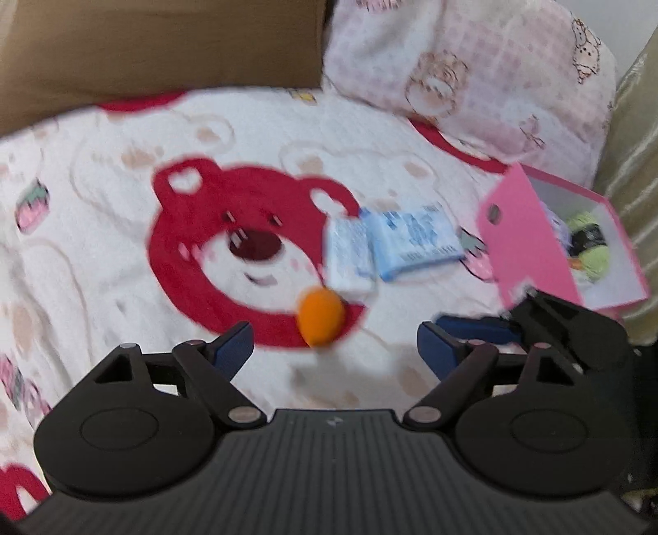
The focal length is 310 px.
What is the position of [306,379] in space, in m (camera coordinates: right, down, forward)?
(-0.021, 0.104, 0.238)

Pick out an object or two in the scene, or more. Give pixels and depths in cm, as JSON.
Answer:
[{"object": "blue wipes pack", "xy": [415, 243], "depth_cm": 33.1}, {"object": "white box", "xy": [350, 255], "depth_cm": 29.9}, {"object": "pink box", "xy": [522, 239], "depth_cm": 31.1}, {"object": "pink patterned pillow", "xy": [473, 70], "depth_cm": 41.1}, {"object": "orange egg-shaped sponge", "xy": [321, 317], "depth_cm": 25.1}]

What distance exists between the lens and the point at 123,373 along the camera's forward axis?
74mm

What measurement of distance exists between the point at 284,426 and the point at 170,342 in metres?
0.207

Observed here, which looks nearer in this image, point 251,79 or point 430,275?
point 430,275

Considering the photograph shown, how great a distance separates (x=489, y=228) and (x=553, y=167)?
29.0 centimetres

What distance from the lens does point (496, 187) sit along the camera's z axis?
0.358 metres

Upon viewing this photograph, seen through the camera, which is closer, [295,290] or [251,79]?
[295,290]

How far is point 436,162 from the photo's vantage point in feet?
1.447

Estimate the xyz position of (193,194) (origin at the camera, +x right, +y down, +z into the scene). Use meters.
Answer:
(-0.150, -0.064, 0.305)

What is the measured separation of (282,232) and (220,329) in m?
0.118

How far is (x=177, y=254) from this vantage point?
264 mm

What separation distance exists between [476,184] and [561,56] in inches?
13.12

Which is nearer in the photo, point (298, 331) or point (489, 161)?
point (298, 331)

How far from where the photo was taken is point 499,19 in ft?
1.114

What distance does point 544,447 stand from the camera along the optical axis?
0.041m

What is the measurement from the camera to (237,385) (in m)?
0.219

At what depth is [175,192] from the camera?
0.986 ft
